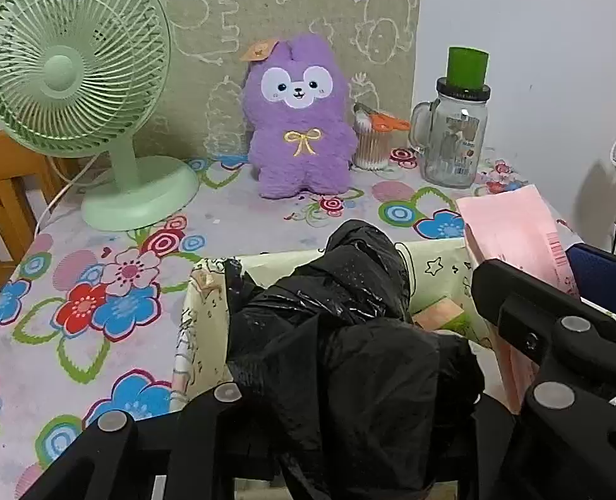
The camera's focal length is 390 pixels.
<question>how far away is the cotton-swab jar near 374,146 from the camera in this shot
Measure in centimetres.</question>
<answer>52.2 cm</answer>
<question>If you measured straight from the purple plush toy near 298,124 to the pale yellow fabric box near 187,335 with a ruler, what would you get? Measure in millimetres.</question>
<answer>323 mm</answer>
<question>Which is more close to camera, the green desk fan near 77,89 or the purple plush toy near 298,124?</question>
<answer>the green desk fan</answer>
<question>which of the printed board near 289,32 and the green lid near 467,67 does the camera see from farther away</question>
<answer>the printed board</answer>
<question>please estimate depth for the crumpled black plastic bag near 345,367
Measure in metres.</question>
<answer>0.063 m</answer>
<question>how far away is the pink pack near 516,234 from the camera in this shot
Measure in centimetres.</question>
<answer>11.9 cm</answer>
